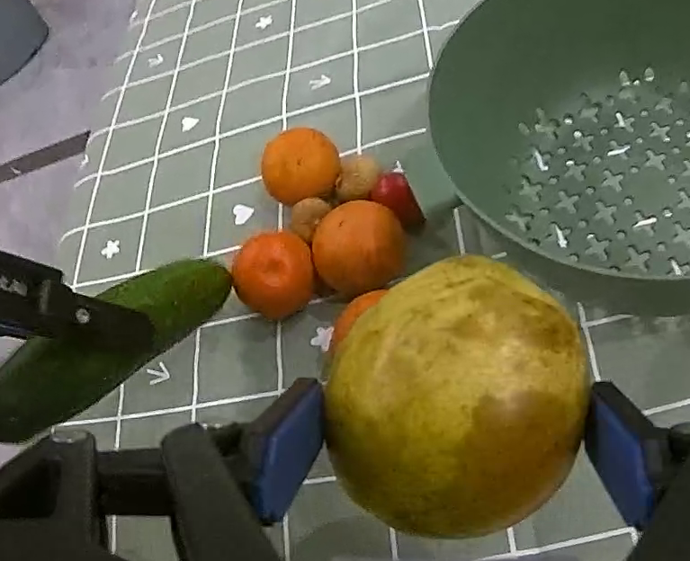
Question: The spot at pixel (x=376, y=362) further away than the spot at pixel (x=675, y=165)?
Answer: No

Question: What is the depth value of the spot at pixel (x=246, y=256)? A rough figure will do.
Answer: Depth: 13 inches.

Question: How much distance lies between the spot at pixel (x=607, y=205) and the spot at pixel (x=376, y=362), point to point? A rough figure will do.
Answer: About 9 inches, straight-line.

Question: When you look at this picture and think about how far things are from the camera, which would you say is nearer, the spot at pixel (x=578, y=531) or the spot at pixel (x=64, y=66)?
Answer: The spot at pixel (x=578, y=531) is closest.

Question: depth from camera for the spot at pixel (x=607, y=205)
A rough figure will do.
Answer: I'd say 12 inches.

